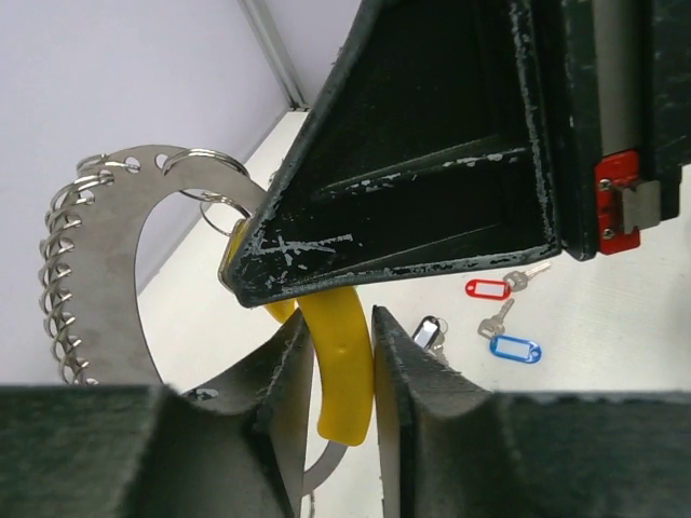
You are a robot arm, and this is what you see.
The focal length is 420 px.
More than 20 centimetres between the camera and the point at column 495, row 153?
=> no
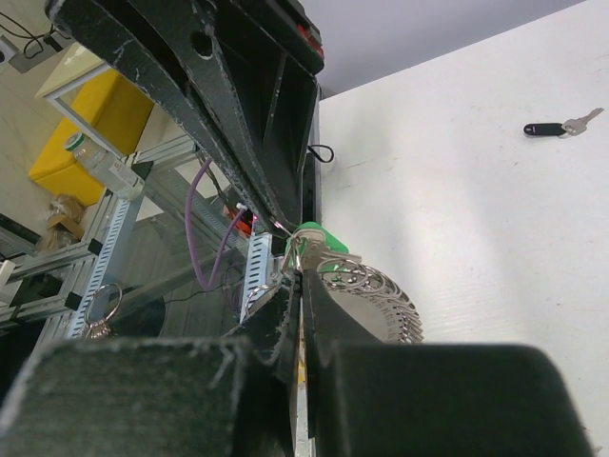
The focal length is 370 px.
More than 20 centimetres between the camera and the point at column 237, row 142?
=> no
